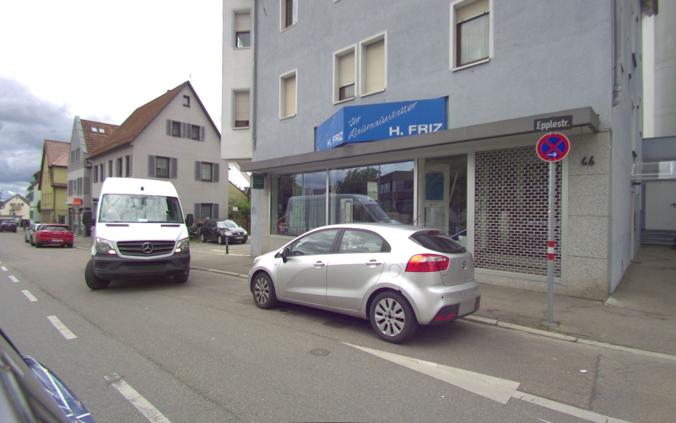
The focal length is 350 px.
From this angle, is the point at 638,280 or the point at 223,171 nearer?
the point at 638,280

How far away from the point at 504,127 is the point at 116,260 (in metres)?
7.91

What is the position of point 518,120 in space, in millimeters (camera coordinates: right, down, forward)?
(3336, -1566, 6304)

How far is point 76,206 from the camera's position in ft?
110

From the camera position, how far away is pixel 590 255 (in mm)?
6301

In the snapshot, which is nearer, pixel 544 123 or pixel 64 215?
pixel 544 123

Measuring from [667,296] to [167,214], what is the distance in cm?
1094

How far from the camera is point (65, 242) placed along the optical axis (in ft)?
70.3

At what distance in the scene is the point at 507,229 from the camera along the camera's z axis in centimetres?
827

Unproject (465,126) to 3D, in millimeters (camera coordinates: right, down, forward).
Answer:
(2621, -1605, 6935)

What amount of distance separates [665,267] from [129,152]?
91.8 feet

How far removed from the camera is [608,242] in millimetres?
6147

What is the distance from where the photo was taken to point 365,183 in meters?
16.4

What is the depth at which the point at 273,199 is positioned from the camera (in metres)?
13.1

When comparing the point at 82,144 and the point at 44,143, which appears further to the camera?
the point at 44,143

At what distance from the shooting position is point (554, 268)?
23.3 feet

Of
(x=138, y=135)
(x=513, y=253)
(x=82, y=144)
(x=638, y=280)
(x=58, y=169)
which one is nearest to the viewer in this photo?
(x=513, y=253)

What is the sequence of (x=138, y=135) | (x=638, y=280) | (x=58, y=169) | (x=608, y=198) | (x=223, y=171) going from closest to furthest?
1. (x=608, y=198)
2. (x=638, y=280)
3. (x=138, y=135)
4. (x=223, y=171)
5. (x=58, y=169)

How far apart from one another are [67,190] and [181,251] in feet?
161

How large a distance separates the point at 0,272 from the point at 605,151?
1548cm

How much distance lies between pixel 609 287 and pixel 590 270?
36 centimetres

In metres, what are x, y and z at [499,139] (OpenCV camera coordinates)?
(3.37, -1.40, 7.12)

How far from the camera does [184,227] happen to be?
8476 millimetres
